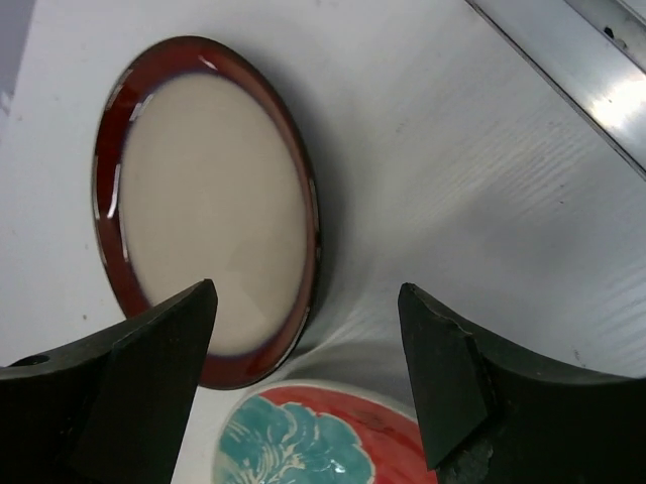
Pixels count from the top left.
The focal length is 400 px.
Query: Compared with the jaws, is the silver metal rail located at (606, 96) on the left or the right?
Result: right
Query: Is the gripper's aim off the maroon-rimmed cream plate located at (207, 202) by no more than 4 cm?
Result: no
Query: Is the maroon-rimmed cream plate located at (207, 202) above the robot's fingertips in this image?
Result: yes
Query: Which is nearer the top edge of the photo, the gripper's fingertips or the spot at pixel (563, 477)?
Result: the gripper's fingertips
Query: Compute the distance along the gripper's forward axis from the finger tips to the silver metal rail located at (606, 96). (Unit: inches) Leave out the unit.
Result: 1.6
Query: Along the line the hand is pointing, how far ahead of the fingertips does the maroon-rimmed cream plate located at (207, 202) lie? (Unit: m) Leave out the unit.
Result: 0.097
